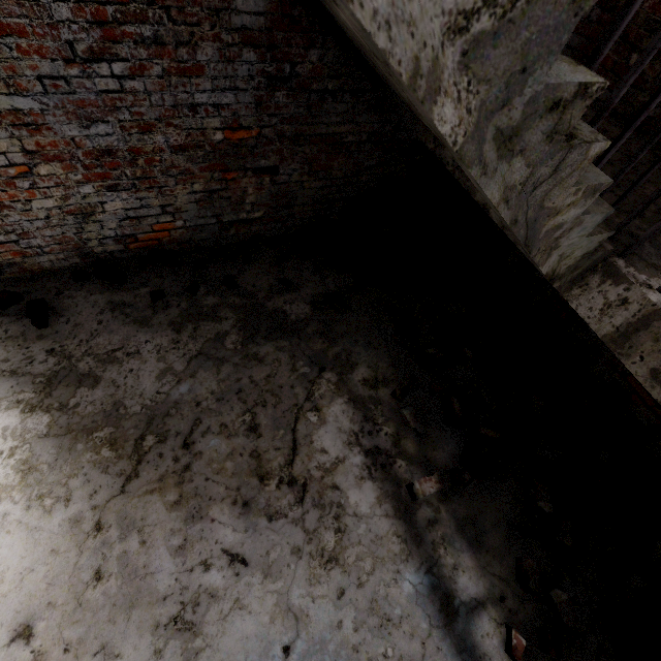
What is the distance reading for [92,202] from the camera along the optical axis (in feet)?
9.43

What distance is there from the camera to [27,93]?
85.0 inches

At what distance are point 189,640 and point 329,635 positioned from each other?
86 centimetres

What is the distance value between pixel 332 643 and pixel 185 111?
3.90 m

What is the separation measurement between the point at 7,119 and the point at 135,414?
7.31ft

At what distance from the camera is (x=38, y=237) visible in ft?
9.64

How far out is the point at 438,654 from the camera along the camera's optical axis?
2148 millimetres

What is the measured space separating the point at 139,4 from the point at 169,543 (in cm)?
345

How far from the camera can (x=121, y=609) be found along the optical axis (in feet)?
6.69

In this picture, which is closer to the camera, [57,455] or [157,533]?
[157,533]

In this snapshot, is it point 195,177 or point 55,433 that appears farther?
point 195,177

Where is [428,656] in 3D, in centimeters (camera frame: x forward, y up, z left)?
(214, -211, -63)

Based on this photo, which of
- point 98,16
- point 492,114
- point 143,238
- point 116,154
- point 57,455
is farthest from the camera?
point 143,238

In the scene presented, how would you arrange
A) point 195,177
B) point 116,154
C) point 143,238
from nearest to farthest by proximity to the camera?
point 116,154
point 195,177
point 143,238

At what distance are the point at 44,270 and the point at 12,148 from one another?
4.03ft

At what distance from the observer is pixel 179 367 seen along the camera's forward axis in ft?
9.61

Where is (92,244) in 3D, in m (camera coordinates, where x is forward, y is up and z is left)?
(3.18, 0.83, 2.29)

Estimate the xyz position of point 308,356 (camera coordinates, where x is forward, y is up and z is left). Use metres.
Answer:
(3.17, -0.25, 0.21)

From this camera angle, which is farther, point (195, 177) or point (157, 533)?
point (195, 177)

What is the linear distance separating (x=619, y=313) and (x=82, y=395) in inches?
146

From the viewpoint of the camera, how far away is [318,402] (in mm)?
2945

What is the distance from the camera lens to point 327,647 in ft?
6.85

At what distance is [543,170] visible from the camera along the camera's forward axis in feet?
3.05
